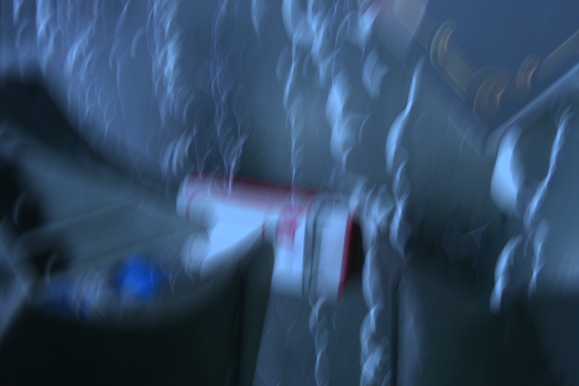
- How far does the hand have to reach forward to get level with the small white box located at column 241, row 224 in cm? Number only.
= 1.4
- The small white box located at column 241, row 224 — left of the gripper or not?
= Yes
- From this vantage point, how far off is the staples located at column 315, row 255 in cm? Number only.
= 15.7
